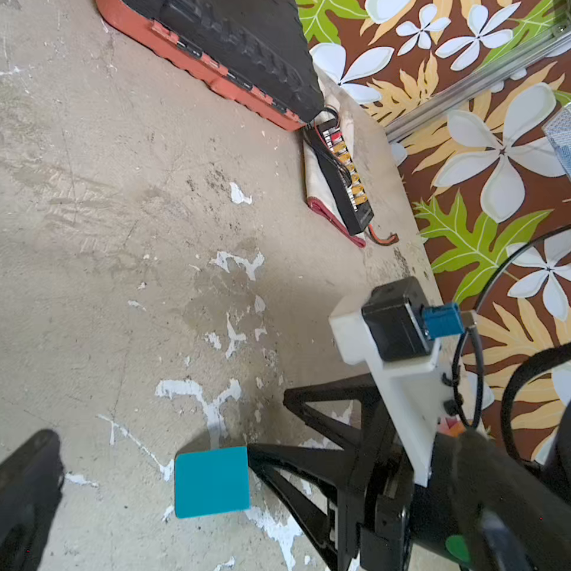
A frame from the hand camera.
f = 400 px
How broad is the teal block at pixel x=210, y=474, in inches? 1.6 inches
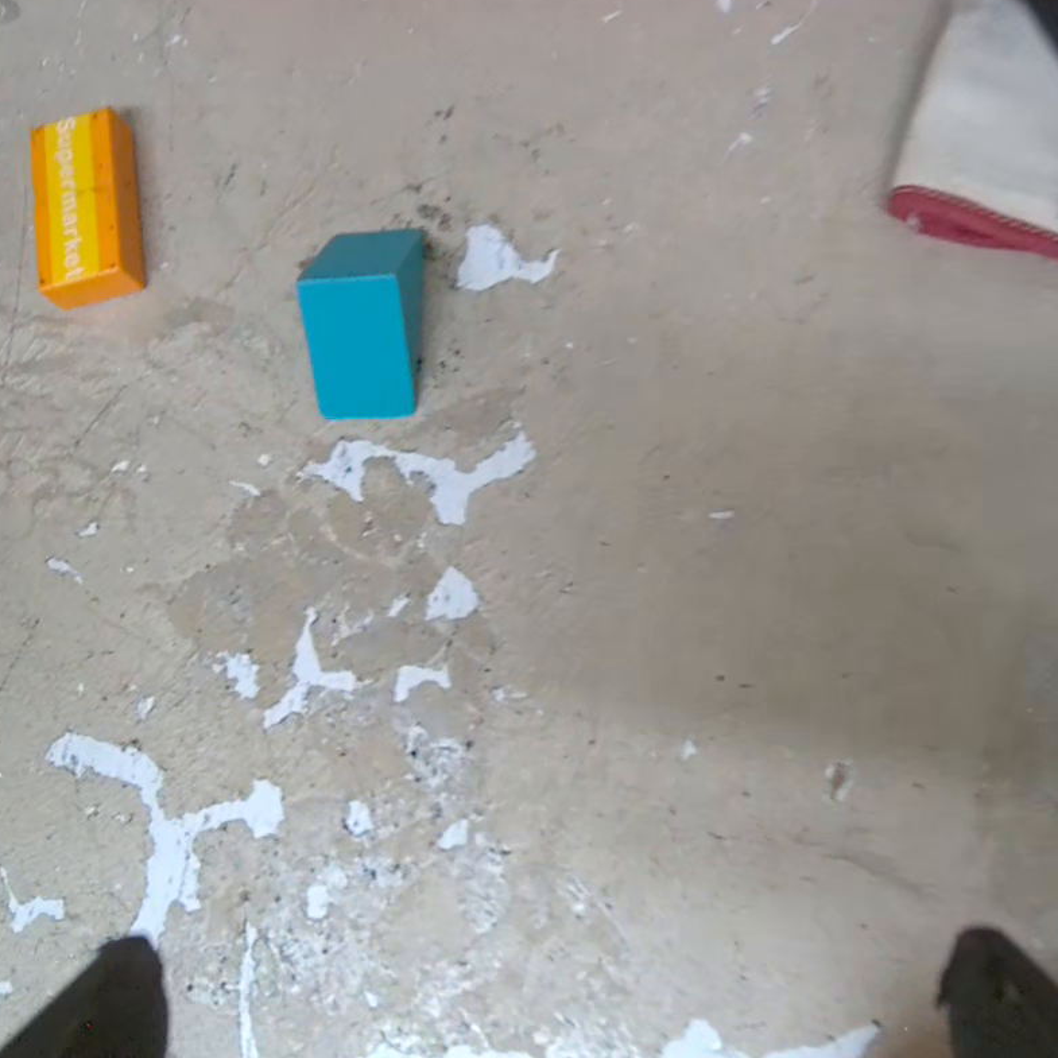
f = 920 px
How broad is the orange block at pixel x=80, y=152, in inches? 1.3 inches
